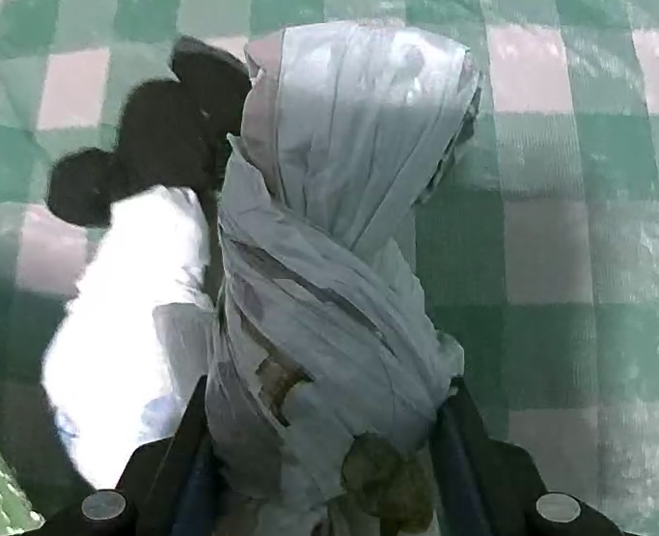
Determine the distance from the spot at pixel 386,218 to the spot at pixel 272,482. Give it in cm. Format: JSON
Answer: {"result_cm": 4.9}
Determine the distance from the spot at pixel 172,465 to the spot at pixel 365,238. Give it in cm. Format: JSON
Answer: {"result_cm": 4.9}
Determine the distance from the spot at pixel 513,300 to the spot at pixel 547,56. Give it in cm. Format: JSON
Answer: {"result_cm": 9.2}
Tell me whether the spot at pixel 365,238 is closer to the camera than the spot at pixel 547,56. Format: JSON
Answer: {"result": true}
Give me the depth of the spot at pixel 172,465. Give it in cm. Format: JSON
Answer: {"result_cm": 8.8}
